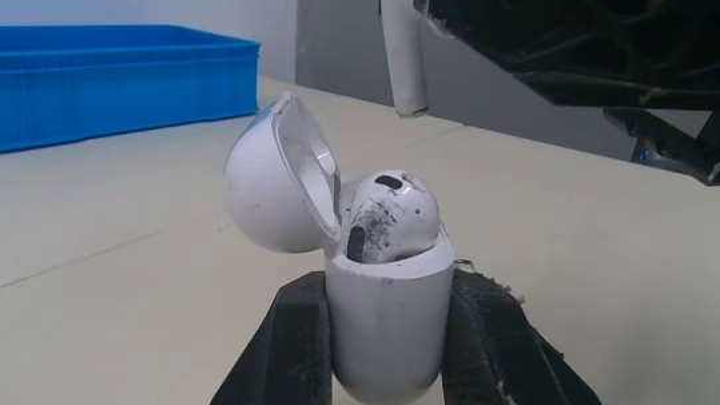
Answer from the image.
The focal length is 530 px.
Need depth of the lid located at <282, 178> from the camera. Roughly is fine. Answer: about 7 cm
2.8 cm of clearance, enough for the earbud located at <392, 225>? Reply YES or NO. Answer: YES
